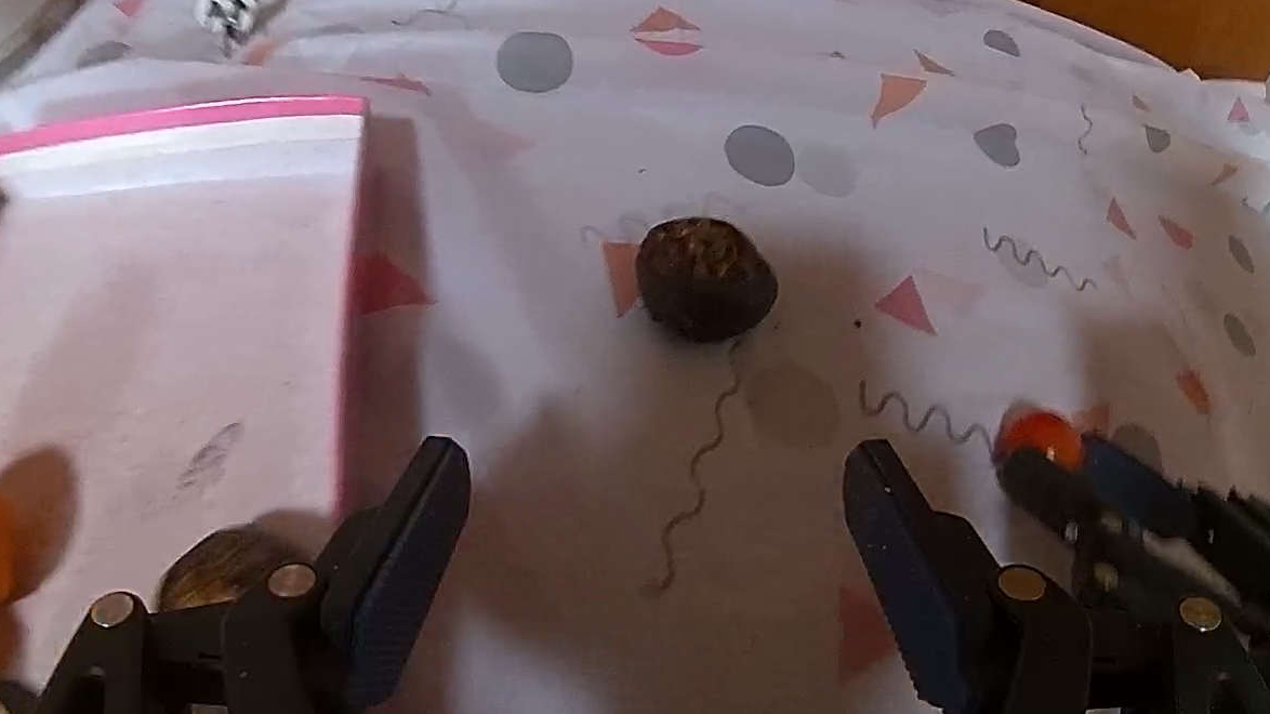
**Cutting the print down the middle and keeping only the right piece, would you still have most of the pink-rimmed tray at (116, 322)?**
no

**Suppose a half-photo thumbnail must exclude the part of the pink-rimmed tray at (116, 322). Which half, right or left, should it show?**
right

